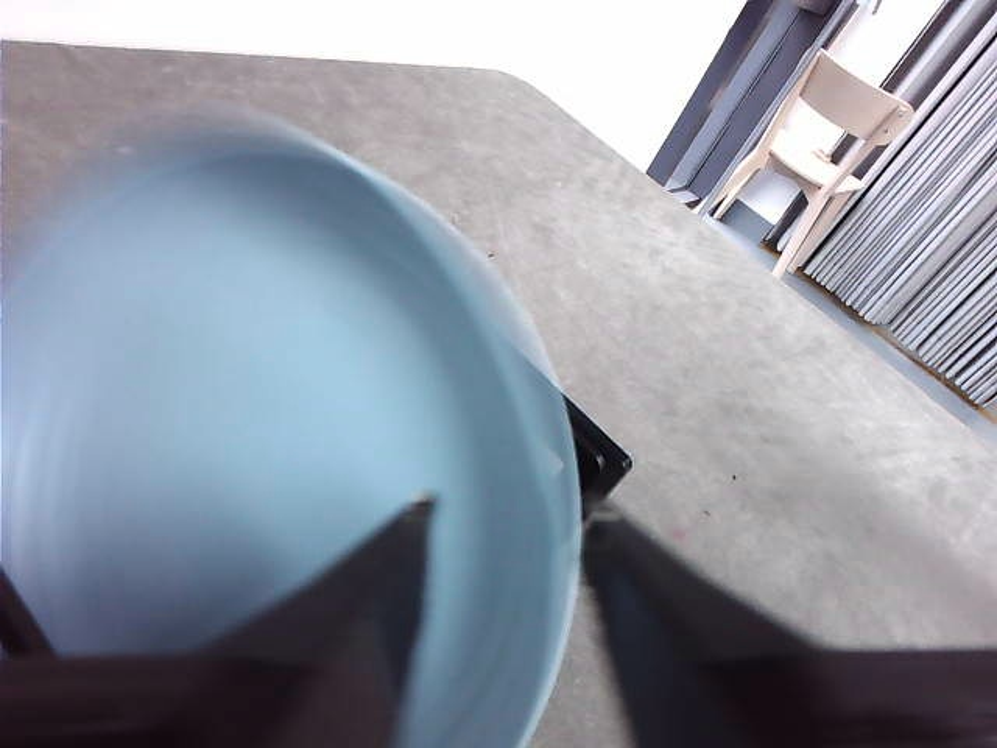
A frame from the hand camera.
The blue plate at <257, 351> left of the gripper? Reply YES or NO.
YES
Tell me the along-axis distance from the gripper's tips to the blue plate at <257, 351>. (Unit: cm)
3.7 cm
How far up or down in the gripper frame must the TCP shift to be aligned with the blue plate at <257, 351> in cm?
Up 2.0 cm
